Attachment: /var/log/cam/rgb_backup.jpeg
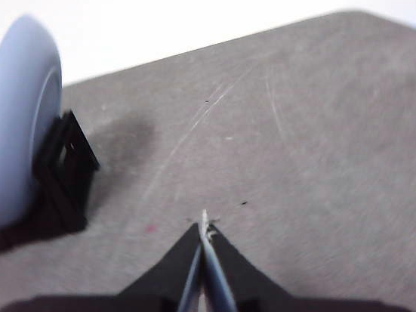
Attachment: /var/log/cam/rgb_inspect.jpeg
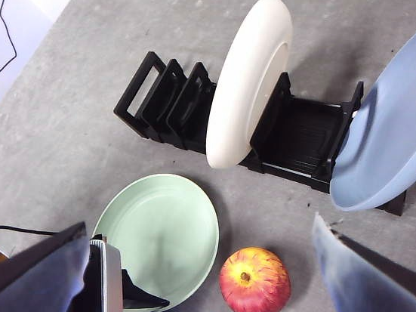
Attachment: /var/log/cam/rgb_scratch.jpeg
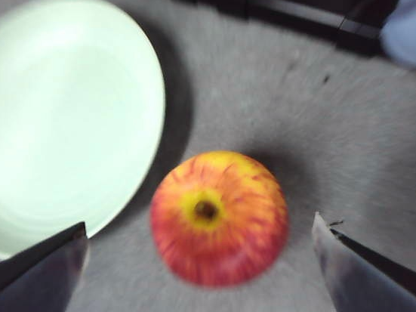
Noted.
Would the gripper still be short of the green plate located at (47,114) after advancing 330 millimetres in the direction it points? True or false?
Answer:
false
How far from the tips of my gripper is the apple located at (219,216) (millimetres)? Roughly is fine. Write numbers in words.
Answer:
thirty-one millimetres
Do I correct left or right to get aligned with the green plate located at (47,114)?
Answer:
left
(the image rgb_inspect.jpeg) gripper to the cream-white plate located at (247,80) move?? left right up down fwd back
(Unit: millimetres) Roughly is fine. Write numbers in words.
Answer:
forty millimetres to the right, thirty-three millimetres up, two hundred two millimetres forward
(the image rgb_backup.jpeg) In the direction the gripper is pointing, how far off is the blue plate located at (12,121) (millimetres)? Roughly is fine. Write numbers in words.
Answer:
one hundred twenty-seven millimetres
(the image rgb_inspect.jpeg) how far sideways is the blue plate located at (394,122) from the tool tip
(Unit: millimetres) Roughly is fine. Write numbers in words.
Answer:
one hundred ninety-nine millimetres to the right
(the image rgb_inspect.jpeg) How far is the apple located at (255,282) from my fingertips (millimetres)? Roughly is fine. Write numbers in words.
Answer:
two hundred thirty-seven millimetres
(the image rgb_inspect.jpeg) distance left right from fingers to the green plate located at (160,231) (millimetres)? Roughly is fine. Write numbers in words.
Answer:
sixty millimetres to the left
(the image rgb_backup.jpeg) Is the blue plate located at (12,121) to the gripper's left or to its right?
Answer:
left
